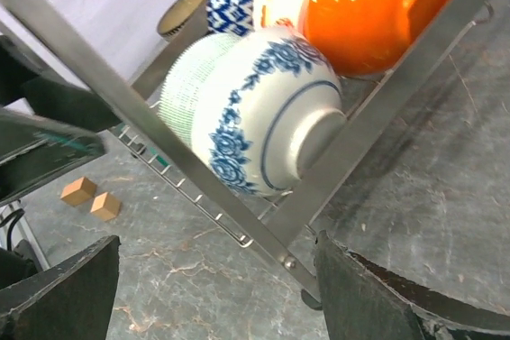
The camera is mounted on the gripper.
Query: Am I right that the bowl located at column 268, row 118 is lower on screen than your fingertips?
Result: No.
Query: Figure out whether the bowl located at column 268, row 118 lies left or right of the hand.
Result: Right.
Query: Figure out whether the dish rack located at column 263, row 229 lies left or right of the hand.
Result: Right.
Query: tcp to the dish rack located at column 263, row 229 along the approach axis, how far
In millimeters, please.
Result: Approx. 37 mm.
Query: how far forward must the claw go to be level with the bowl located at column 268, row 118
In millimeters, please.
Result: Approx. 93 mm.
